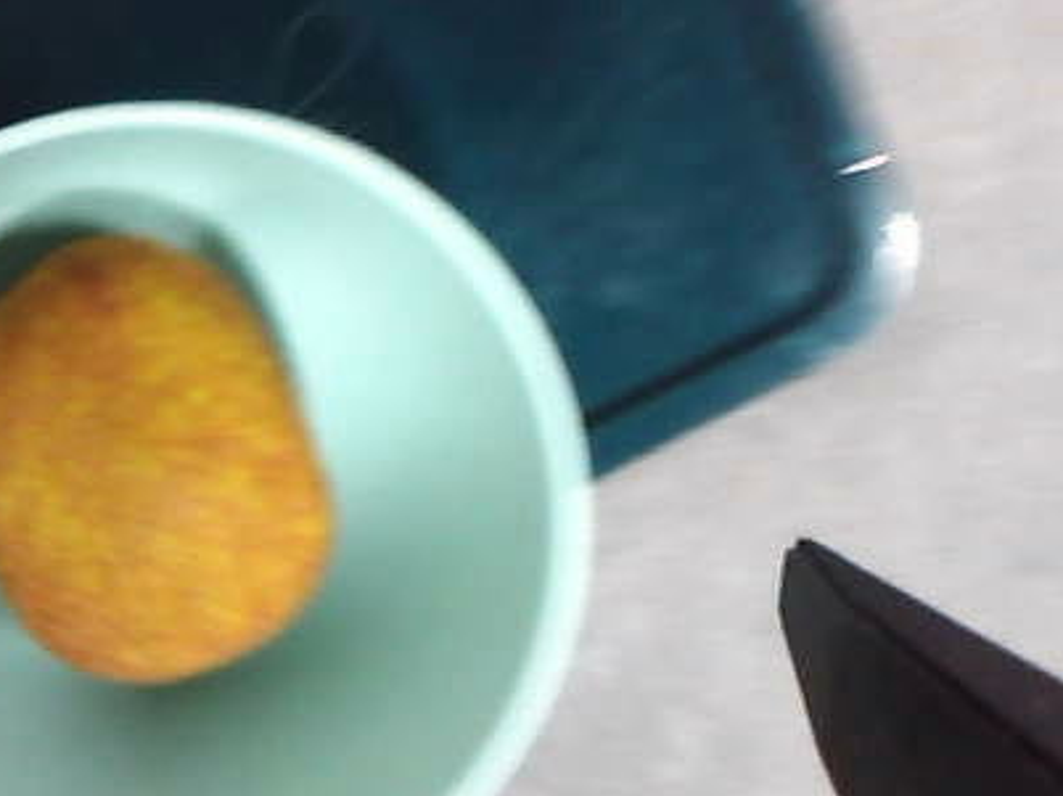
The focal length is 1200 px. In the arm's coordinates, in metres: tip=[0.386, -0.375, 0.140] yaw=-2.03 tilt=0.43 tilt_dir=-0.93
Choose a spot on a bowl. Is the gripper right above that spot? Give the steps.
Bowl: at (278, 786)
Going straight down, the gripper lands at: (285, 490)
Error right in the image ≈ -0.001 m
Error up in the image ≈ -0.048 m
Image right, in the arm's axes = (cos(yaw), sin(yaw)) = (cos(-2.03), sin(-2.03)) = (-0.443, -0.896)
Image up, in the arm's axes = (-sin(yaw), cos(yaw)) = (0.896, -0.443)
Move = error right × image right + error up × image up = -0.001 × (-0.443, -0.896) + (-0.048) × (0.896, -0.443) = (-0.043, 0.022) m
Target = tip + move = (0.386, -0.375) + (-0.043, 0.022) = (0.343, -0.353) m
Length of the move = √((-0.043)² + 0.022²) = 0.048 m
Lined up (within 0.02 m)? 0.048 ≥ 0.02, so no
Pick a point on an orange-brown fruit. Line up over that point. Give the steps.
Orange-brown fruit: at (120, 442)
Going straight down, the gripper lands at: (285, 490)
Error right in the image ≈ -0.025 m
Error up in the image ≈ 0.009 m
Image right, in the arm's axes = (cos(yaw), sin(yaw)) = (cos(-2.03), sin(-2.03)) = (-0.443, -0.896)
Image up, in the arm's axes = (-sin(yaw), cos(yaw)) = (0.896, -0.443)
Move = error right × image right + error up × image up = -0.025 × (-0.443, -0.896) + 0.009 × (0.896, -0.443) = (0.019, 0.018) m
Target = tip + move = (0.386, -0.375) + (0.019, 0.018) = (0.405, -0.357) m
Length of the move = √(0.019² + 0.018²) = 0.026 m
Lined up before moving (within 0.02 m)? 0.026 ≥ 0.02, so no
